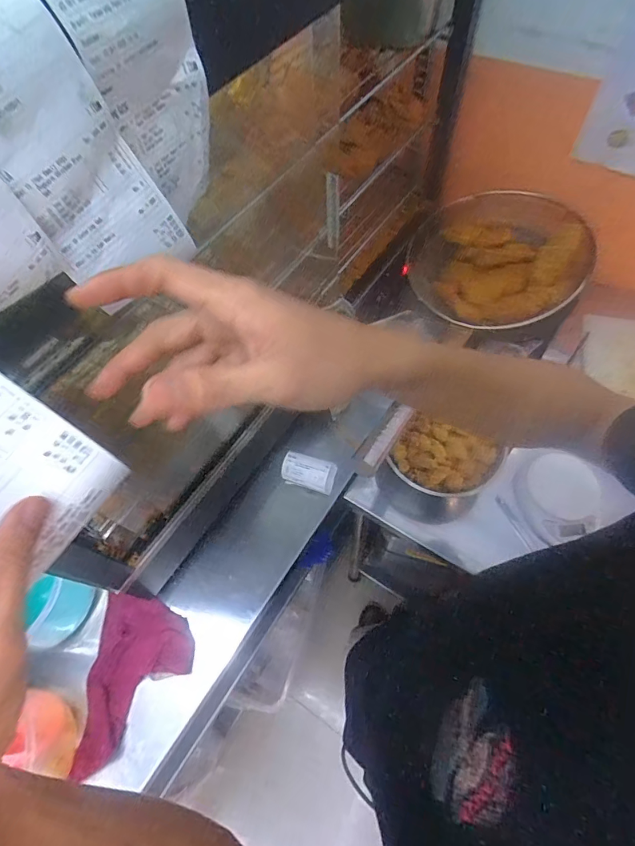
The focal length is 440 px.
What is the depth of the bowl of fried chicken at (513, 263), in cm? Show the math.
Edge pixels: (406, 263), (595, 263)
Real size ≈ 35.8 cm
Size in the image = 595 − 406 = 189 px
Distance from the camera = focal length × real size ÷ size in the image = 440 × 35.8 ÷ 189 = 83.3 cm
